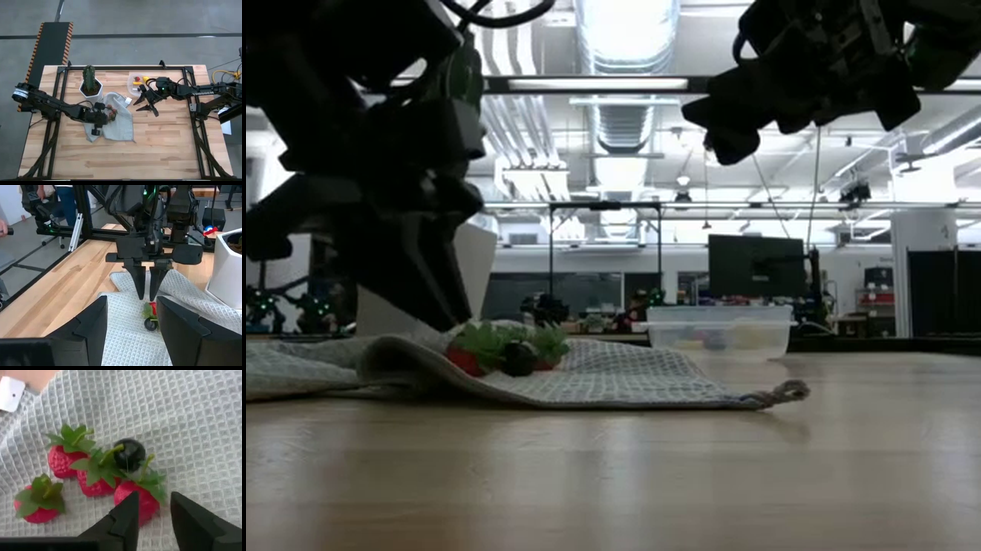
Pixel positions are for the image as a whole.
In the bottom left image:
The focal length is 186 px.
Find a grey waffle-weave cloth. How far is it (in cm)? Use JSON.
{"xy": [229, 437], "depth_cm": 13.4}
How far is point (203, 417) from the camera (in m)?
0.14
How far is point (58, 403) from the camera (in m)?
0.17
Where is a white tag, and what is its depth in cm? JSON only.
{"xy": [9, 393], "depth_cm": 19.6}
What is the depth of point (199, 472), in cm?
13.1
